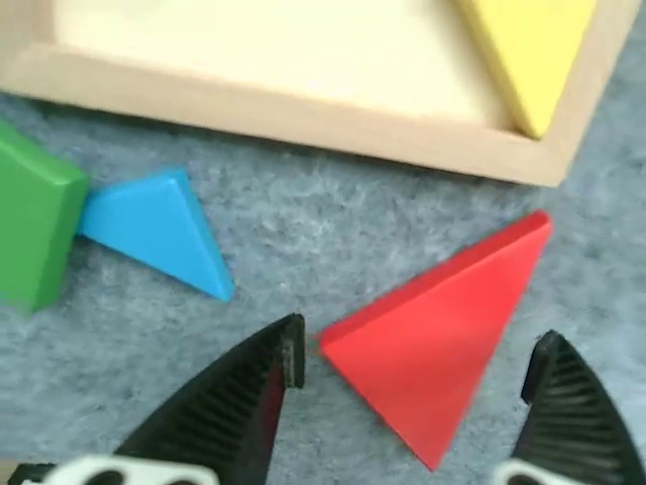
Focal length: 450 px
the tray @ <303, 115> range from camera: 9.3 cm
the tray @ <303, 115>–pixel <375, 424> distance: 10.6 cm
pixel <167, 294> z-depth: 12.2 cm
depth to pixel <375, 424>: 15.1 cm
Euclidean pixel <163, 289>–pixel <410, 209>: 6.8 cm
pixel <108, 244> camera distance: 10.5 cm
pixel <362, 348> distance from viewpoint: 11.7 cm
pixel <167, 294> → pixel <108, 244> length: 2.3 cm
